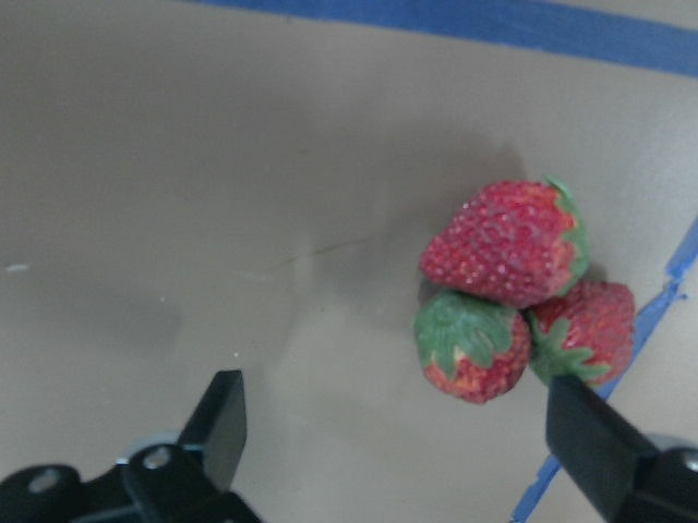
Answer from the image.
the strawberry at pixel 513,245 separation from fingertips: 6 centimetres.
